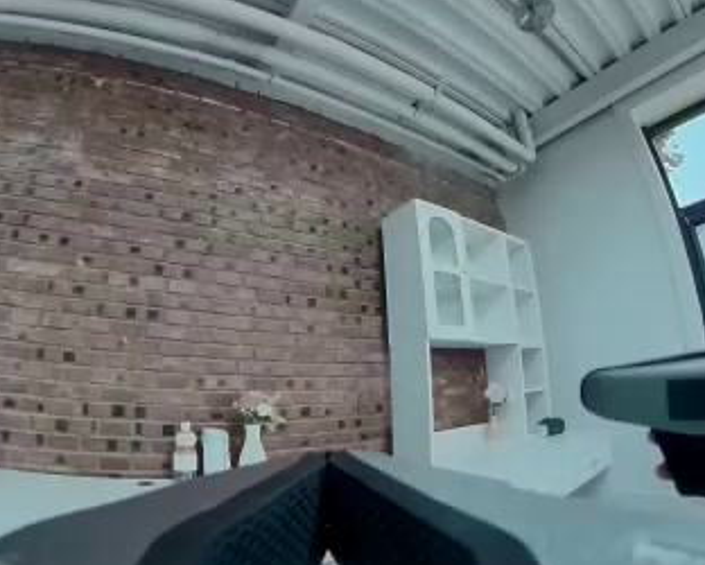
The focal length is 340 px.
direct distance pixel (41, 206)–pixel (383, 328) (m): 1.55
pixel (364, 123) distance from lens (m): 1.90
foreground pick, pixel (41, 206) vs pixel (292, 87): pixel (41, 206)
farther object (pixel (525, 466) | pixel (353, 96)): pixel (353, 96)
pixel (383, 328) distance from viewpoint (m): 1.64
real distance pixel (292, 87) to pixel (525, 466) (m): 2.02
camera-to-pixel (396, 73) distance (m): 1.52
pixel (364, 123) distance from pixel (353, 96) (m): 0.26
